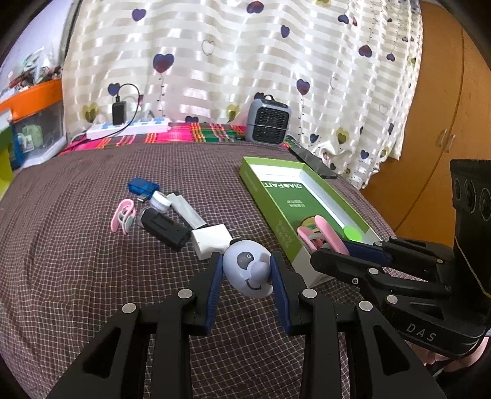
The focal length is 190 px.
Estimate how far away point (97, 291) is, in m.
0.130
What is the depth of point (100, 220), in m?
0.192
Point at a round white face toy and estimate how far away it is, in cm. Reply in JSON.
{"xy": [248, 270], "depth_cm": 11.3}
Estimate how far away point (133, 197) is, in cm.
24.0
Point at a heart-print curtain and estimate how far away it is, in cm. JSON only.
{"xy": [245, 61], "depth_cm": 46.8}
